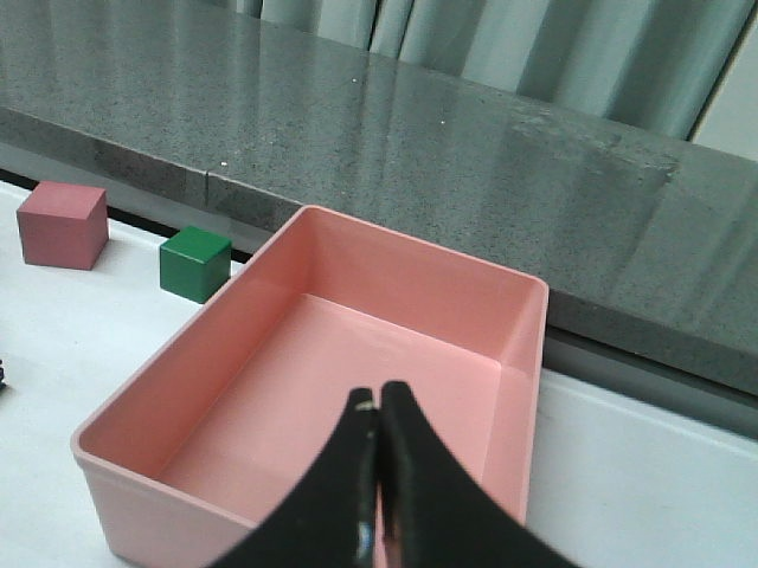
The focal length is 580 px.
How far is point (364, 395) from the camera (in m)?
0.11
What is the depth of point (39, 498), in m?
0.38
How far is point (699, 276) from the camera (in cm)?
61.8
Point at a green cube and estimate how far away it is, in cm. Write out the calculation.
Position in the image: (196, 257)
Edges: (183, 296), (205, 230)
Size in the image = √((205 - 183)² + (296 - 230)²) = 70 px
Physical size ≈ 6.7 cm
Distance from the camera = focal length · physical size / size in the image = 580 · 6.7 / 70 = 55.5 cm
